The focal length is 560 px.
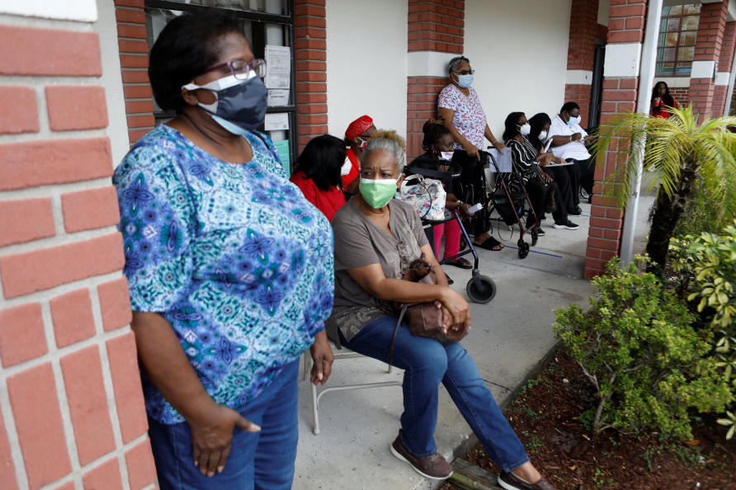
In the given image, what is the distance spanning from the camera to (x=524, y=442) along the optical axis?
2.85 m

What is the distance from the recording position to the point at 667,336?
251 centimetres

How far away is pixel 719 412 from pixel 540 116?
19.1 feet

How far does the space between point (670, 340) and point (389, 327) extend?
125 cm

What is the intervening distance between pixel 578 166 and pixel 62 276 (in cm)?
777

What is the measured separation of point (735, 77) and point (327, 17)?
43.2ft

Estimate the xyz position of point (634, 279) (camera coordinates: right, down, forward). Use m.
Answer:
(1.36, 0.17, 2.86)

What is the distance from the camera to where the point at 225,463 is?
1374 millimetres

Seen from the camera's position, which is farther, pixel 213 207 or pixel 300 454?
pixel 300 454

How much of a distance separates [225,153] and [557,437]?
2.35 meters

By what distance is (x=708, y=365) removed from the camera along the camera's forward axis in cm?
252

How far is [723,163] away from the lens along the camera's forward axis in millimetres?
3269

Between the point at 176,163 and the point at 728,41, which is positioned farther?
the point at 728,41

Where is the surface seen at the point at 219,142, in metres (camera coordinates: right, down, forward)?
(-0.37, -0.26, 1.40)

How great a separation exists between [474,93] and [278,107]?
2.63 meters

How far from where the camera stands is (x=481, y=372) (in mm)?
3442

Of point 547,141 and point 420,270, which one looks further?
point 547,141

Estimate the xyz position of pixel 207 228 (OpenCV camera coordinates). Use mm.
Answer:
(-347, -35, 1202)

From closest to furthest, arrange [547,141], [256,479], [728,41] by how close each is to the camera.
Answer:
[256,479]
[547,141]
[728,41]

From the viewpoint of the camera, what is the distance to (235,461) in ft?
4.62

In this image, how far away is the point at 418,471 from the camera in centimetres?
250

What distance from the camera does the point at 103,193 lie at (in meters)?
0.97

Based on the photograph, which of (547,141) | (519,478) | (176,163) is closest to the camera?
(176,163)
